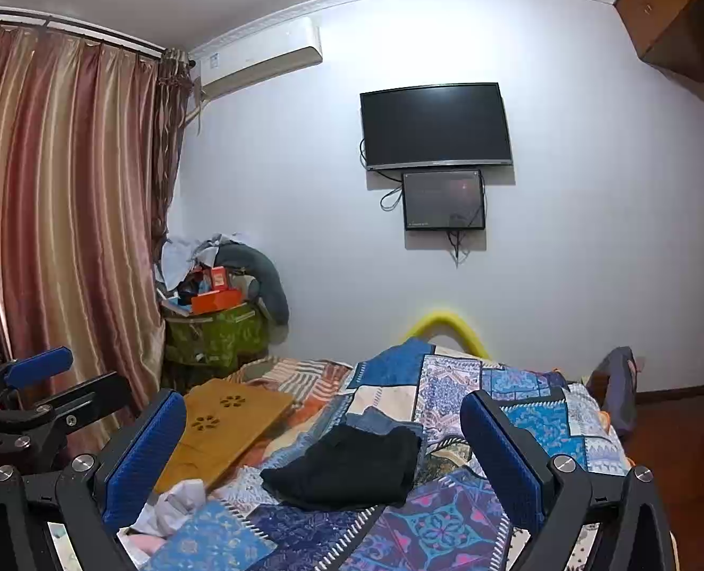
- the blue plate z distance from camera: No blue plate visible.
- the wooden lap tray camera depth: 0.7 meters.
